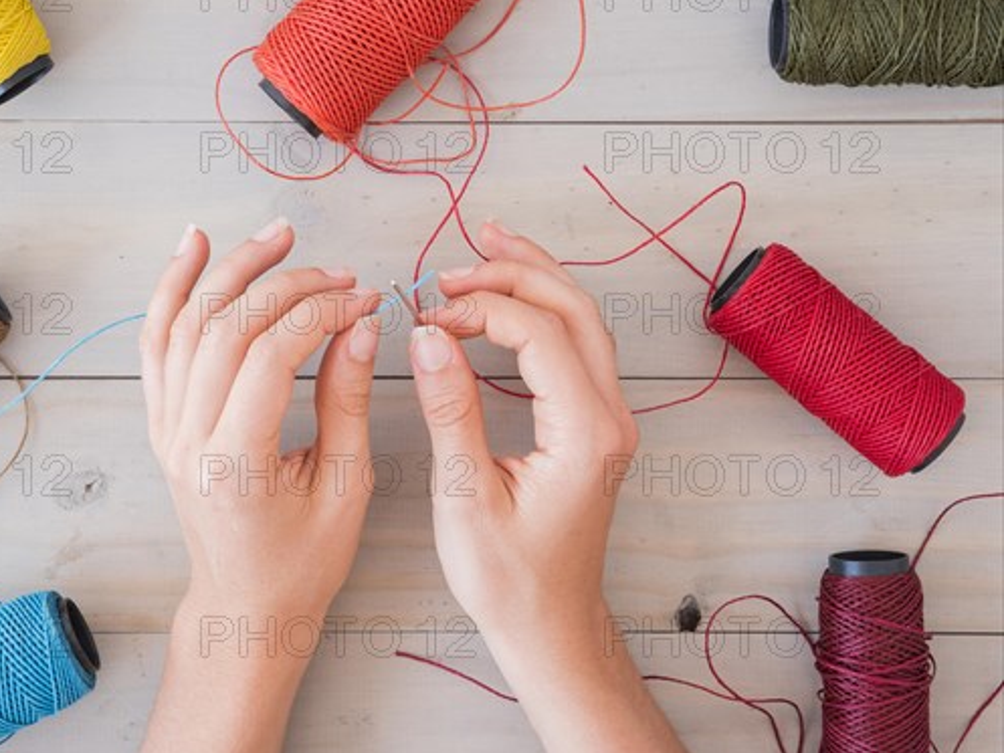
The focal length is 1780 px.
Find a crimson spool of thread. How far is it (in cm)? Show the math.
Pixel: (837, 360)
Endpoints: (730, 275), (946, 447)
Span in the image = √((946 − 730)² + (447 − 275)²) = 276 px
Actual span ≈ 10.5 cm
Depth = focal length × actual span ÷ span in the image = 1780 × 10.5 ÷ 276 = 67.7 cm
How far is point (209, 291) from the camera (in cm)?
65.6
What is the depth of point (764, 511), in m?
0.709
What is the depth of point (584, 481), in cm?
65.2
